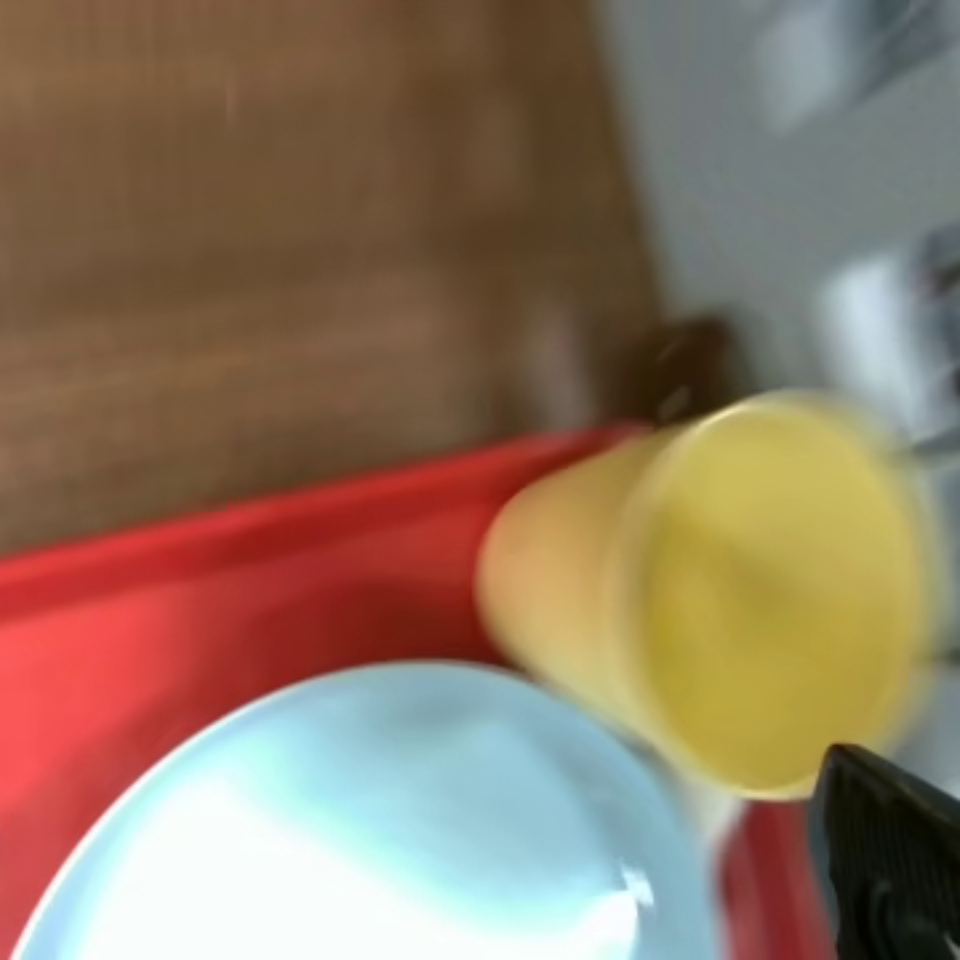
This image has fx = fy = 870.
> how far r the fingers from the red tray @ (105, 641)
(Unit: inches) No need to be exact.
About 5 inches.
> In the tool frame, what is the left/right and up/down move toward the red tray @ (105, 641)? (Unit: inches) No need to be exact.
3 inches to the left; 2 inches down.
